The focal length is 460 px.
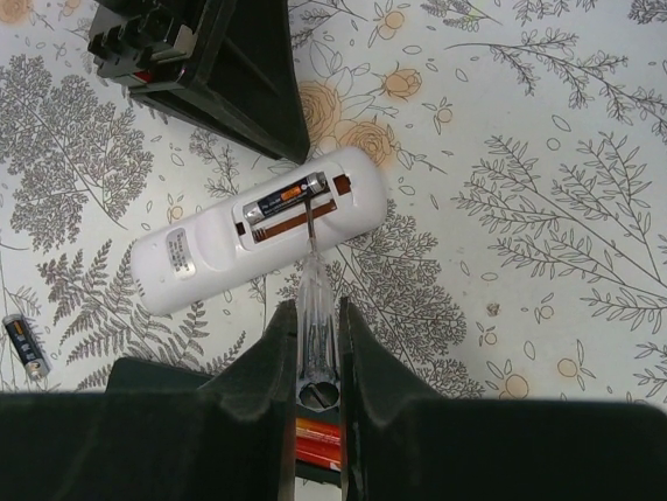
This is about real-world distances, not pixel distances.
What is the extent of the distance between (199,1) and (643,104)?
20.6 centimetres

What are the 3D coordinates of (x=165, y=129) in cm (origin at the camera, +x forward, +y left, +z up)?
(27.6, 10.2, 7.3)

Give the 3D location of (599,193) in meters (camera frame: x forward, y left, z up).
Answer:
(0.218, -0.126, 0.027)

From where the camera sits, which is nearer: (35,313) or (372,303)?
(372,303)

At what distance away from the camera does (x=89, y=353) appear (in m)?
0.26

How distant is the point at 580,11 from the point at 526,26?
0.03m

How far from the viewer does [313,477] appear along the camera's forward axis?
0.719ft

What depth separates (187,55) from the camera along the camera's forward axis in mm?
159

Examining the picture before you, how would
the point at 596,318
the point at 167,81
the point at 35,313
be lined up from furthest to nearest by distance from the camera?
the point at 35,313
the point at 596,318
the point at 167,81

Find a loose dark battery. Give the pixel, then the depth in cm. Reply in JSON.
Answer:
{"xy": [23, 343], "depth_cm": 26.4}

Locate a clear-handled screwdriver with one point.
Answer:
(316, 320)

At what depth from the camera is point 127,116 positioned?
282 mm

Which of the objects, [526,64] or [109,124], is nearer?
[526,64]

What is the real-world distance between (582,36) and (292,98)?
15.0 centimetres

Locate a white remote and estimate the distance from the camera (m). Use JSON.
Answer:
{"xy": [204, 256], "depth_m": 0.231}

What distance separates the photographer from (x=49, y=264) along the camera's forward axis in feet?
0.91

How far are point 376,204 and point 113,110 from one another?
18.3 cm

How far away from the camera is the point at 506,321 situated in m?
0.22

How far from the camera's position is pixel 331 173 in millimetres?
228

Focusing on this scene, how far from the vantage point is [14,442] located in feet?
0.10
